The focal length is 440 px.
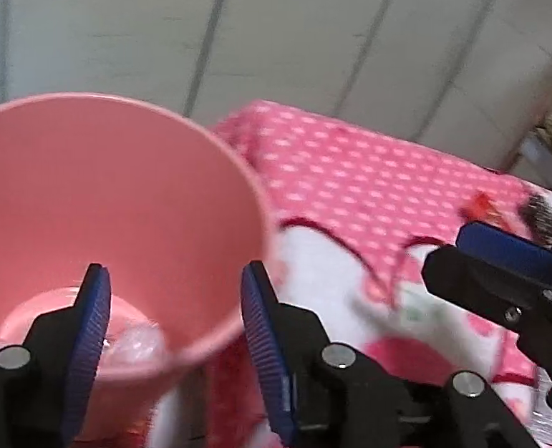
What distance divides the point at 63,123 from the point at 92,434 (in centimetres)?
25.4

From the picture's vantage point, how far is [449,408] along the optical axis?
73 millimetres

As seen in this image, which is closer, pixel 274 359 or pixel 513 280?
pixel 274 359

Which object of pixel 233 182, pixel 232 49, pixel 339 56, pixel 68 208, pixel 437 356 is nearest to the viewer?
pixel 437 356

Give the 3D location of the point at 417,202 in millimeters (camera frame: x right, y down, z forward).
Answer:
(125, -15, 375)

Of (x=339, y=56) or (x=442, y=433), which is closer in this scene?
(x=442, y=433)

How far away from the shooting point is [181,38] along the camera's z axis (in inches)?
30.58

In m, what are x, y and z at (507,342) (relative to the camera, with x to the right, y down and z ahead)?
(0.185, 0.096, 0.304)

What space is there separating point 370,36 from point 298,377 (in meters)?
1.01

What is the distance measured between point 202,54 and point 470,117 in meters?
0.79

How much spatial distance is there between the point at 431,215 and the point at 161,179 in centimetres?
23.1

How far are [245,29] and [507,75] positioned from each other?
2.405 feet

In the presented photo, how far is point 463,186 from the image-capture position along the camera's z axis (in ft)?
1.38

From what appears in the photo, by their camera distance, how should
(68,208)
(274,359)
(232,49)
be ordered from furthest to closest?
1. (232,49)
2. (68,208)
3. (274,359)

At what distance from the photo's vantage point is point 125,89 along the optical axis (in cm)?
81.2

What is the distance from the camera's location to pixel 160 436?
1.275ft

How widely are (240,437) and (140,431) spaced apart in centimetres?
19.4

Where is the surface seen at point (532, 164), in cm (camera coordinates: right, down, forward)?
(42.8, -7.9, 63.3)

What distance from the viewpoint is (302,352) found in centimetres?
8.9

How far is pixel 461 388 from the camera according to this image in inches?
3.03

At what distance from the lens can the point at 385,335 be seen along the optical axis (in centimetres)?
26.3

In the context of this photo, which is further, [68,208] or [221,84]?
[221,84]

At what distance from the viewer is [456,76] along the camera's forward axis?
1.18 meters
